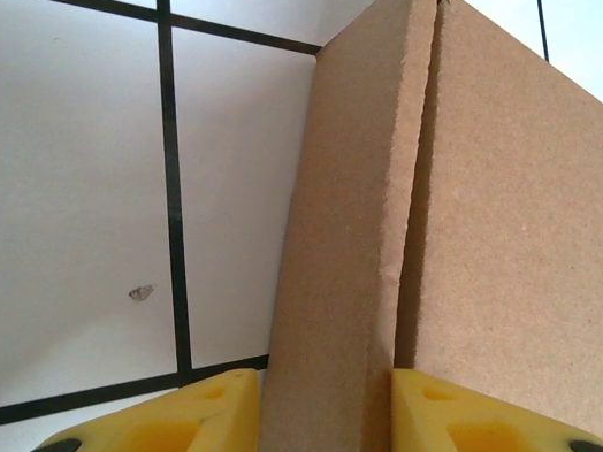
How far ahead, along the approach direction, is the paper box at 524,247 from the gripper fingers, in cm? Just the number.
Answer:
3.6
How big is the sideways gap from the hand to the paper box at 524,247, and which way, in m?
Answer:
right: 0.054
